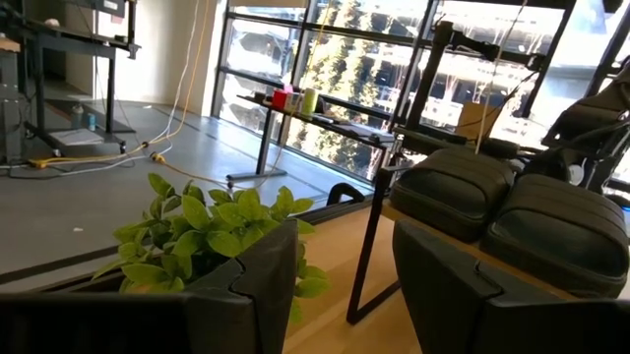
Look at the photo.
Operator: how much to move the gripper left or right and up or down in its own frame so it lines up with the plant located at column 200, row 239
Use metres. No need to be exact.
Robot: It's 0.09 metres left and 0.05 metres down.
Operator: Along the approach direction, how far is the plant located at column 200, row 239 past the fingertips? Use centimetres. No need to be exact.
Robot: 9 centimetres in the pointing direction.
